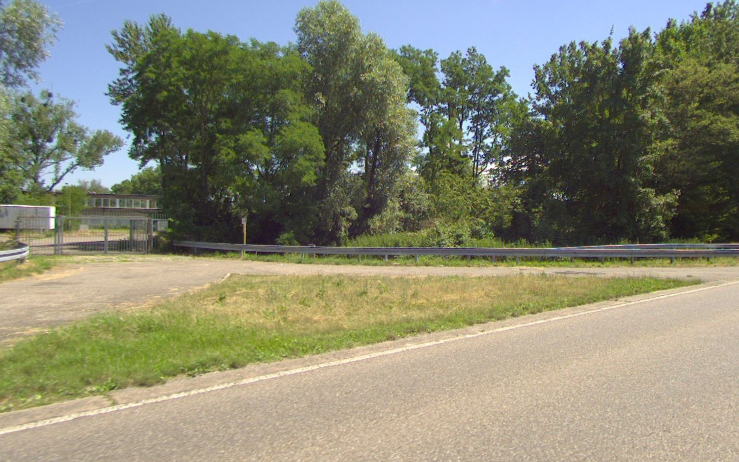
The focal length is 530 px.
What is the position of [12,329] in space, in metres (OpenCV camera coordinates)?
(-5.26, 1.41, 7.83)

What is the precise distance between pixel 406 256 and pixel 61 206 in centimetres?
7287

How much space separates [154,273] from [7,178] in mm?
72964

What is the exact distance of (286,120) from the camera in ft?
102

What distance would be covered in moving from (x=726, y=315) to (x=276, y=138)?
25592 millimetres

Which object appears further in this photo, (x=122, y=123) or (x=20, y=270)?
(x=122, y=123)

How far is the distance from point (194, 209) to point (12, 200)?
52.7 metres

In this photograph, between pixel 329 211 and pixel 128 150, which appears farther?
pixel 128 150

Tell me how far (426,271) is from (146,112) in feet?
106

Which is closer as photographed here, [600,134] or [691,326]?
[691,326]

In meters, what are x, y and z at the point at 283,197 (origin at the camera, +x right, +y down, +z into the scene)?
(-5.59, -2.08, 34.18)

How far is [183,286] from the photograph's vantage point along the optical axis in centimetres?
1353

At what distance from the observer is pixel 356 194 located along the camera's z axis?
36.1 meters

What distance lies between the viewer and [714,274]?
53.9 ft

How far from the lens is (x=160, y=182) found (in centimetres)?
4416

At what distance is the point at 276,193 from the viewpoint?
99.8 feet

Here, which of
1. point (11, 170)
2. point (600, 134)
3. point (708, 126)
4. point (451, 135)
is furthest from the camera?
point (11, 170)

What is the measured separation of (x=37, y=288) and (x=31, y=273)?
3694 mm

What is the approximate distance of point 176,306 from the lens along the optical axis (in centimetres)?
893

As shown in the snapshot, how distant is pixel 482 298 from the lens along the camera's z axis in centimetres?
995

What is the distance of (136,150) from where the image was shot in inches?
1904

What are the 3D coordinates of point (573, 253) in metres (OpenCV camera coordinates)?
(8.44, 0.91, 21.66)

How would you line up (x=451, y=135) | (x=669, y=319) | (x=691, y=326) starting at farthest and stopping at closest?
1. (x=451, y=135)
2. (x=669, y=319)
3. (x=691, y=326)
